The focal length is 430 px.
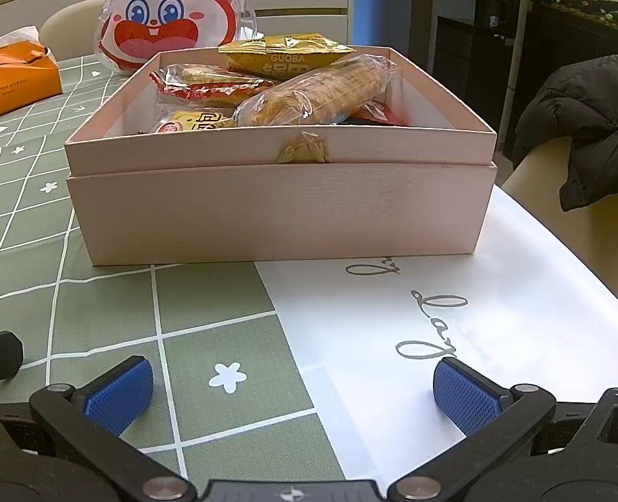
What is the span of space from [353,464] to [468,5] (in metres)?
2.822

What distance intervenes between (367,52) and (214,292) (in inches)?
9.79

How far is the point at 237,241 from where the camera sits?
7.79 inches

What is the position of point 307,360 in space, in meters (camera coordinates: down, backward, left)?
(0.042, -0.160, 0.000)

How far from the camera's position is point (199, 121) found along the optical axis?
21.8 cm

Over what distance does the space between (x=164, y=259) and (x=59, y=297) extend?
5.6 cm

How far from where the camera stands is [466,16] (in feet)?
7.498

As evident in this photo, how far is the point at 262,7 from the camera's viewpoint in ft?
4.001

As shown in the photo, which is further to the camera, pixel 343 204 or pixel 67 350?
pixel 343 204

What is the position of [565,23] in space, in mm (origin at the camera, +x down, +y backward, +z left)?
(-1047, -1508, -1184)

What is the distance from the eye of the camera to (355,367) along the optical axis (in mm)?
157

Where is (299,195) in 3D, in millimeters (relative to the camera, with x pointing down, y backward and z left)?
(-24, -187, 4)

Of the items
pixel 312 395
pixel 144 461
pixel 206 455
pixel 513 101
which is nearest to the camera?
pixel 144 461

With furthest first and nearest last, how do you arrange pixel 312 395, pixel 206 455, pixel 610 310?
pixel 610 310 > pixel 312 395 > pixel 206 455

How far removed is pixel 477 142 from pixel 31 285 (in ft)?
0.741

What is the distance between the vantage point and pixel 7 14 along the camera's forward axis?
0.946m

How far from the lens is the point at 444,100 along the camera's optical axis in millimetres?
233

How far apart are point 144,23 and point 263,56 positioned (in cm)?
32.7

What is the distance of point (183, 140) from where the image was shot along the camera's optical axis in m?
0.168

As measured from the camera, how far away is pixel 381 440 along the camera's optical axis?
133mm

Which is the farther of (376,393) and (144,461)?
(376,393)

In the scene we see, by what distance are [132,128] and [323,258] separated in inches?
5.96

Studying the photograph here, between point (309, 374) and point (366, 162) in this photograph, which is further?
point (366, 162)
